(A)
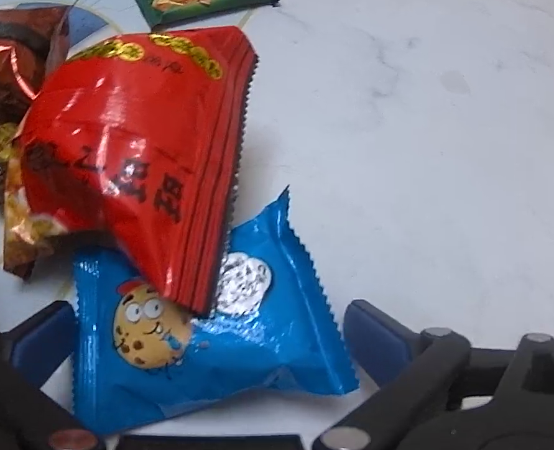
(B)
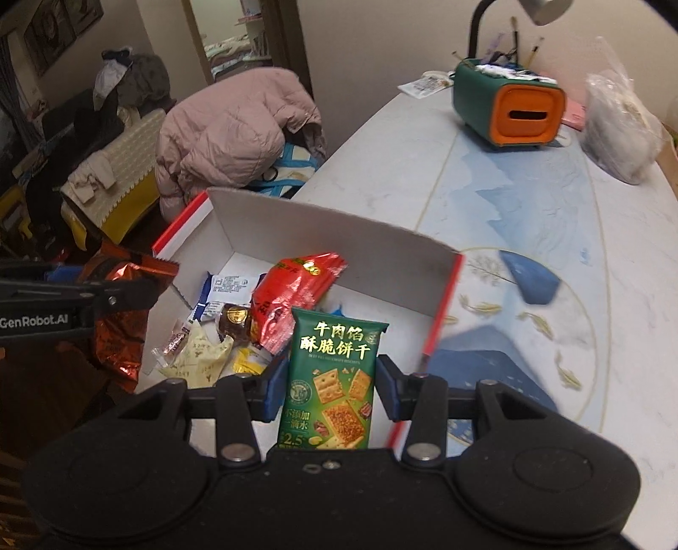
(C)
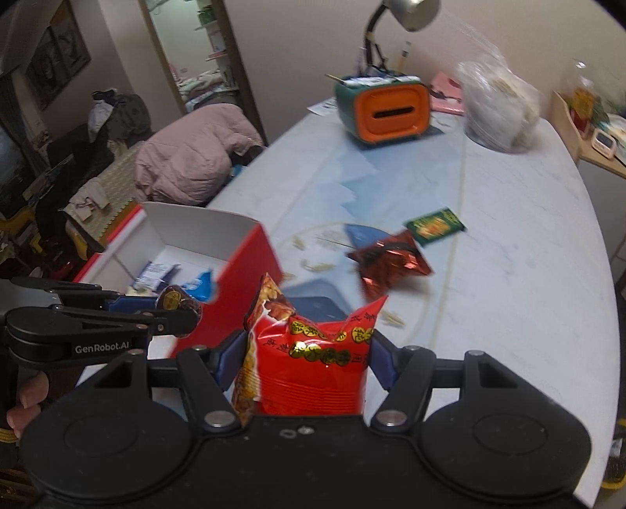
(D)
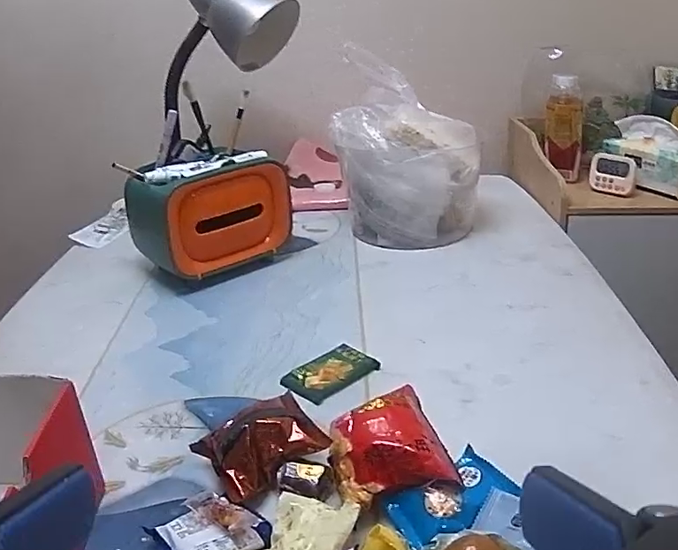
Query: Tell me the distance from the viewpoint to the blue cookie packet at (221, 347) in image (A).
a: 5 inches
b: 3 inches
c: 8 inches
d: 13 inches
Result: a
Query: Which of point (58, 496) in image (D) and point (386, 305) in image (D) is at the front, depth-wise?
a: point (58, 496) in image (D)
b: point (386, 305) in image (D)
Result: a
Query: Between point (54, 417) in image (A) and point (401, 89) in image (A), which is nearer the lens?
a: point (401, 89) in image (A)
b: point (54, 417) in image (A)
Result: b
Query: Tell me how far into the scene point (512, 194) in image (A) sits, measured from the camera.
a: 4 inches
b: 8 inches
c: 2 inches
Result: b
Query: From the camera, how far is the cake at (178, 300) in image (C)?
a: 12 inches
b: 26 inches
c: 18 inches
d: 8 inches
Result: d
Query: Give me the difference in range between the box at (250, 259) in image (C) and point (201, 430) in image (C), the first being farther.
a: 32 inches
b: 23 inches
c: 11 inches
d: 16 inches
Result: c
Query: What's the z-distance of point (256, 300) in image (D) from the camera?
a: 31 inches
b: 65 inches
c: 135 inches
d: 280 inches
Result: a
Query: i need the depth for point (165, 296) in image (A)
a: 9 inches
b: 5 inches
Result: b
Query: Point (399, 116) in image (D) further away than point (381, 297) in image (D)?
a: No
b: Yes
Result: b
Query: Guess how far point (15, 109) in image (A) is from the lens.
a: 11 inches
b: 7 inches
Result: b
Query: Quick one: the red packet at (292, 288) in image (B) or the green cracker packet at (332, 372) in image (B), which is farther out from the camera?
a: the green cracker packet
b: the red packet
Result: b
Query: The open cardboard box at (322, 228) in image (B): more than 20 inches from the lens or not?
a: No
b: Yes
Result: a
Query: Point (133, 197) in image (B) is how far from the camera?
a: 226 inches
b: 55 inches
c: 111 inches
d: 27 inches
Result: b
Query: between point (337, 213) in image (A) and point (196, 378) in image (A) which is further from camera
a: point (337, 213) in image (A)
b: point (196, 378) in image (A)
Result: a
